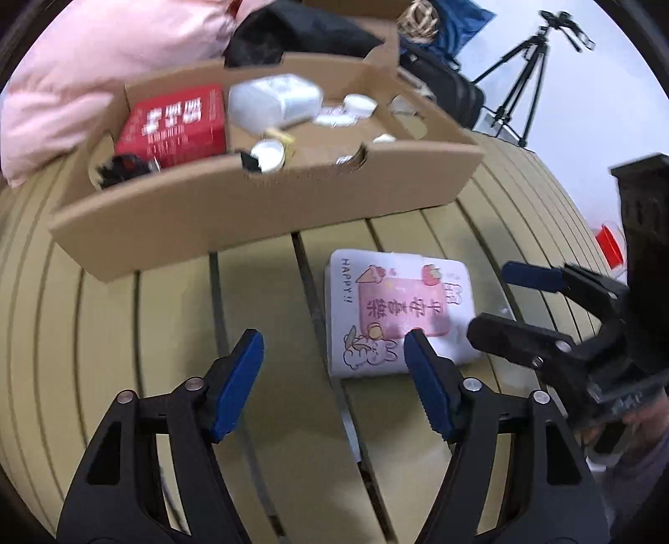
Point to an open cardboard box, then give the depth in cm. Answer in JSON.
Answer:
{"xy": [268, 201], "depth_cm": 14.2}

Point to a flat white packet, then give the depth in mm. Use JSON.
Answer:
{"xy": [397, 306], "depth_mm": 145}

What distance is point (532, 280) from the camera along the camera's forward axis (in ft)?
0.51

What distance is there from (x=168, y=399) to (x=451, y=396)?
85 mm

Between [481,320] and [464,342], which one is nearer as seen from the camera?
[481,320]

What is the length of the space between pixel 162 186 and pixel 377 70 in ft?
0.97

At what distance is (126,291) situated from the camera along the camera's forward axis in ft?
0.43

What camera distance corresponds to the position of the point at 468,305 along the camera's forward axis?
157 millimetres

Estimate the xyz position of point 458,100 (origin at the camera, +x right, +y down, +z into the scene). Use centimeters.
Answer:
(20.9, -27.5, 32.6)

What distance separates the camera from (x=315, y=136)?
0.24m

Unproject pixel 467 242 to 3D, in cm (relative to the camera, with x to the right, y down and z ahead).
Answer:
(12.6, -2.2, 21.5)

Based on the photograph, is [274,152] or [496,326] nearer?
[496,326]

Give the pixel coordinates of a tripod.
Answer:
[531,71]

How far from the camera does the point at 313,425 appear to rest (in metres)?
0.12

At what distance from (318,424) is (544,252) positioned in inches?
12.50

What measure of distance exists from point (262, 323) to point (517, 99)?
1.19 m

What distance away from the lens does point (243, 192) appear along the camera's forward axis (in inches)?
5.04

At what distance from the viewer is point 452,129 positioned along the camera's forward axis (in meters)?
0.19

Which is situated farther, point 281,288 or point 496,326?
point 281,288

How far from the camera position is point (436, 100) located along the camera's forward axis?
366 mm
